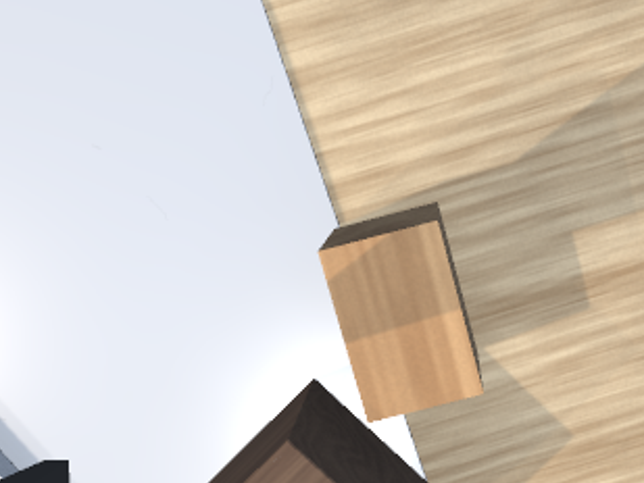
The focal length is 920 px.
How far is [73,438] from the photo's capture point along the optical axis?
22.7cm

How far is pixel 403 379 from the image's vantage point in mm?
184

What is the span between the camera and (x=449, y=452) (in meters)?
0.22

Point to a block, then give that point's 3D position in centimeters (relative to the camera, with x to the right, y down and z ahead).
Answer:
[401, 313], at (1.6, 1.4, 18.2)

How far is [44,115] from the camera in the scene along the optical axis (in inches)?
8.44

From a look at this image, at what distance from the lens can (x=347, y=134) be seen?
20.8 centimetres
